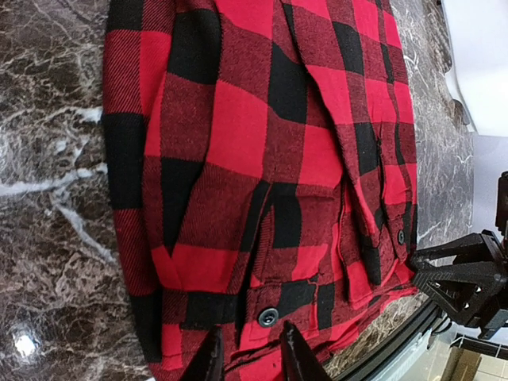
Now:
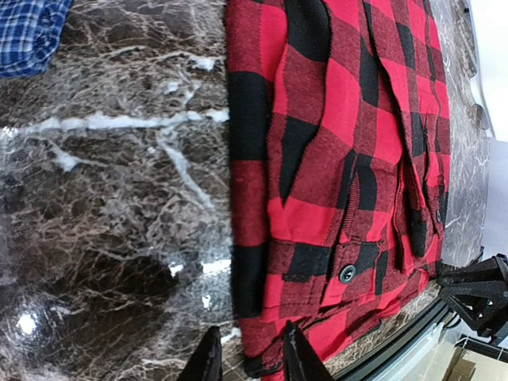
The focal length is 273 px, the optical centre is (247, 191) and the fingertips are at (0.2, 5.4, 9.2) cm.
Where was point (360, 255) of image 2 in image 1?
[283, 296]
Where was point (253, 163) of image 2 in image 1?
[130, 211]
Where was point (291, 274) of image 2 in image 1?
[191, 322]
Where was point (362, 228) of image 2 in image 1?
[281, 269]
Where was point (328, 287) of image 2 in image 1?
[243, 332]
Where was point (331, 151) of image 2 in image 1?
[229, 187]
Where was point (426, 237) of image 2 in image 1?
[381, 264]
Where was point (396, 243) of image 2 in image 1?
[343, 273]
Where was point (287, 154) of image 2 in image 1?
[170, 198]
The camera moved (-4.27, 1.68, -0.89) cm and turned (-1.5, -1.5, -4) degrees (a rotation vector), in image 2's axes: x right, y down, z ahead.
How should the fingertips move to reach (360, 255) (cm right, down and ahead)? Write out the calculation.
In image 1: (283, 296)
Lens distortion: too large to triangulate
Depth by eye ≈ 15.2 cm
Right of the camera ≈ 6.9 cm
Down from the camera ≈ 3.8 cm
From the fingertips = (right, down, depth) - fingertips = (6.9, 3.8, 15.2) - (0.2, 5.4, 9.2) = (6.7, -1.6, 6.0) cm
Between the fingers? no
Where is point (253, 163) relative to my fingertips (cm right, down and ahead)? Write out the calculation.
In image 1: (130, 211)
Lens distortion: small
Corrected for the turn = (130, 211) rotated by (1.5, 1.5, 4) degrees = (138, 196)
Parallax in x = 138 - 253 = -115 px
Pixels from centre = 138 - 247 = -109 px
Depth = (focal length * move right - pixels from centre * move ahead) / parallax = (273 * (-4.27) - (-109) * (-0.89)) / (-115) = (-1165.71 - 97.01) / (-115) = -1262.72 / (-115) = 11.0 cm
Right of the camera = (x - centre x) * depth / focal length = (253 - 247) * 11.0 / 273 = 0.2 cm
Down from the camera = (y - centre y) * depth / focal length = (163 - 191) * 11.0 / 273 = -1.1 cm
From the fingertips = (right, down, depth) - fingertips = (0.2, -1.1, 11.0) - (0.2, 5.4, 9.2) = (0.0, -6.5, 1.8) cm
Between the fingers? no
